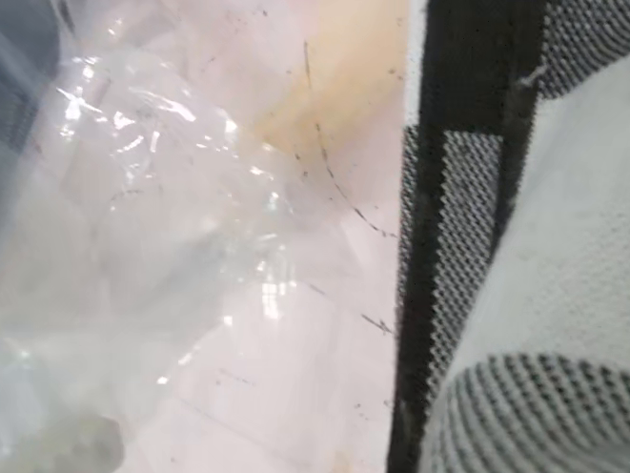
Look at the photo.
Can you tell how far the point at <478, 230> is from the camera? Answer in mm. Number only.

148

Tell me how far into the scene the point at <116, 30> sits, measured from the camera. Answer in mm. Number only.

338

How far into the scene is the point at <11, 138>, counting from the camera? Answer in mm. Number only.

382

Is the point at <197, 55> set back farther from the camera than the point at <333, 136>?

Yes.

Tell me the distance between the camera and the point at <77, 117>. Answer in mm. Number only.

353

Give me the depth of the point at <119, 316>. Answer in mm. Number only.

326

